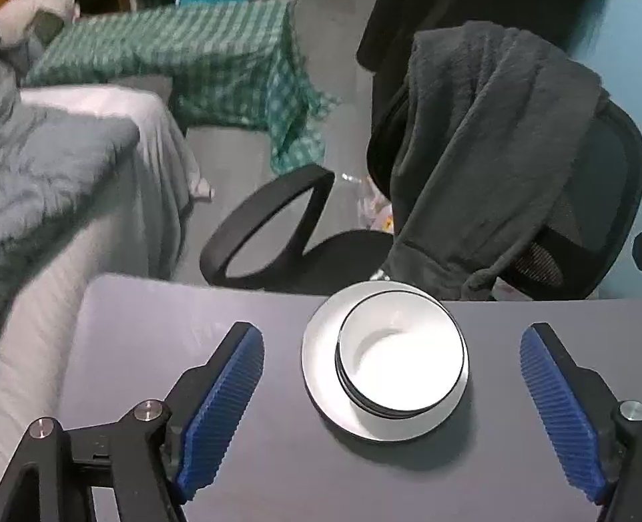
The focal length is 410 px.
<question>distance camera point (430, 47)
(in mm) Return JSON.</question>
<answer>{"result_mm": 474}</answer>
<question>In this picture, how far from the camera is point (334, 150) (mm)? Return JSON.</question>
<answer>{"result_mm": 1449}</answer>
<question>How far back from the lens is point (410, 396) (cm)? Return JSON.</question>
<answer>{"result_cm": 30.1}</answer>
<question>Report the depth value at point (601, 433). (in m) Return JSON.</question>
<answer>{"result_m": 0.070}</answer>
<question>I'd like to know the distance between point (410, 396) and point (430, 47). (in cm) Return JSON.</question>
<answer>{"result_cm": 43.0}</answer>
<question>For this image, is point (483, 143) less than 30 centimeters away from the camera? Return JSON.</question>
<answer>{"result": false}</answer>
